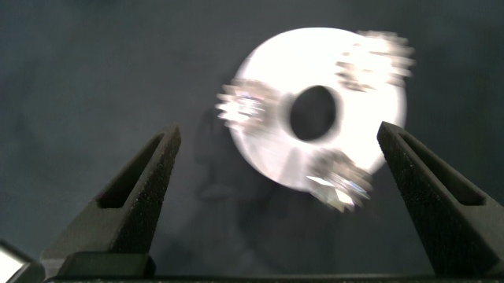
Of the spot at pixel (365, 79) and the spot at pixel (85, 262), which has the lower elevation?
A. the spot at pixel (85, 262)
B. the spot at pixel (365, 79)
B
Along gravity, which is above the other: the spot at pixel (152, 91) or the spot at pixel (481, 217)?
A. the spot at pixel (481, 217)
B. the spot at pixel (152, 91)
A
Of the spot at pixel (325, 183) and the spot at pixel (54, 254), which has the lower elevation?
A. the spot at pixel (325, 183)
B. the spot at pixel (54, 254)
A
